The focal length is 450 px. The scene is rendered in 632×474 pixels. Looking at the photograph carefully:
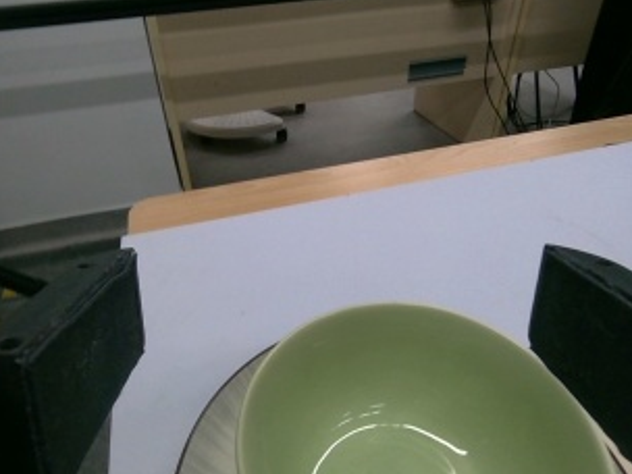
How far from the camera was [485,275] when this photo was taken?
322 mm

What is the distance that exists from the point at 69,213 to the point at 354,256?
3.986ft

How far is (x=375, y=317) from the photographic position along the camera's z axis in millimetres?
197

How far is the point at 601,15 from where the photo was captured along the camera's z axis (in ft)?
4.349

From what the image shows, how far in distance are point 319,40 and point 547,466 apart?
4.245 feet

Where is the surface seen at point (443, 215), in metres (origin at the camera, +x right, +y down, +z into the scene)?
(0.106, -0.018, 0.384)

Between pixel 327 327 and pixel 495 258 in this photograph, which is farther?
pixel 495 258

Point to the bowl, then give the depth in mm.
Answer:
[414,406], 210 mm

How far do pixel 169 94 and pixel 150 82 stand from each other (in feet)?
0.282

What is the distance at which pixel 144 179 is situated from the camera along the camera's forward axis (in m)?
1.303

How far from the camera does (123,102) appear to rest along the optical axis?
1.169m

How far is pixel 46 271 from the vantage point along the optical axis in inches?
47.39

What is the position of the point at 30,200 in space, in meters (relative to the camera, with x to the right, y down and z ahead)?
(-0.816, -0.104, 1.227)

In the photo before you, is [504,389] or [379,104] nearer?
[504,389]

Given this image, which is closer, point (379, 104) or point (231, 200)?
point (231, 200)

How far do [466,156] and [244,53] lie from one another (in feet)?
3.053

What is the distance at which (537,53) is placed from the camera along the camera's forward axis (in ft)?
5.027

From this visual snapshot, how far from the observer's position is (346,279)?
0.319m
